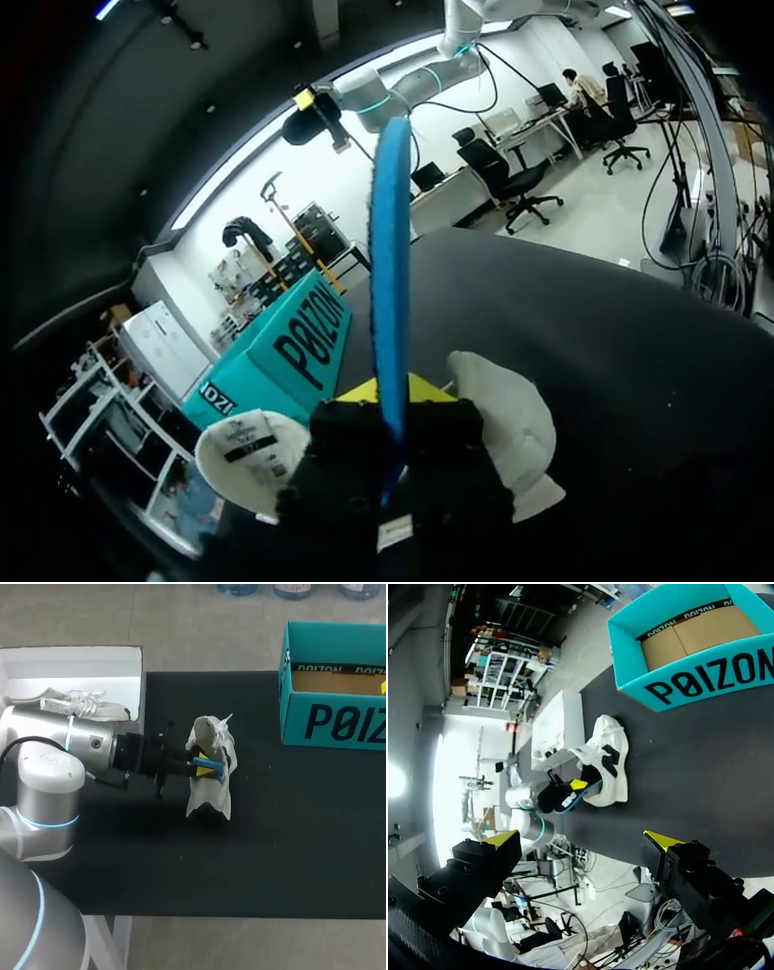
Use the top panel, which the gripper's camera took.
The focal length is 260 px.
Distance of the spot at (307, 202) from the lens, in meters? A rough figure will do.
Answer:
2.88 meters
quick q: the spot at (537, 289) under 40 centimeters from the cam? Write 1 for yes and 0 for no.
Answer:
1
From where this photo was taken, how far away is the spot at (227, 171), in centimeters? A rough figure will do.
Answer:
242 centimeters
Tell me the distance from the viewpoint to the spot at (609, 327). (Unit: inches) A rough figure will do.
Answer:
7 inches
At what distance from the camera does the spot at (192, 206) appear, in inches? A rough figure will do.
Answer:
92 inches
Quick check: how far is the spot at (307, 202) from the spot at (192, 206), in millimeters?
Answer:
1550 millimeters
